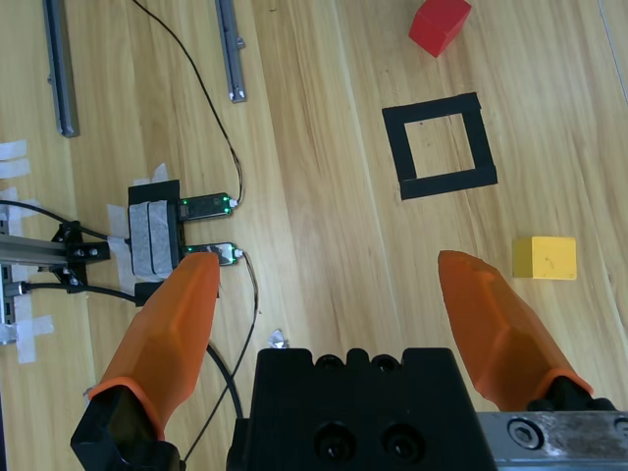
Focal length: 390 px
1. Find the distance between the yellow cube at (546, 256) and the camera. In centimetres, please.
Roughly 35.3 centimetres.
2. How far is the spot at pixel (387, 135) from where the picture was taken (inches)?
Roughly 16.1 inches.
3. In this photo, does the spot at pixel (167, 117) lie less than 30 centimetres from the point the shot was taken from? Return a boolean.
False
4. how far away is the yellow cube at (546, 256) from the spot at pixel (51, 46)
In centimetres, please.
Roughly 55.7 centimetres.
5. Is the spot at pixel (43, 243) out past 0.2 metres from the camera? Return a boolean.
True
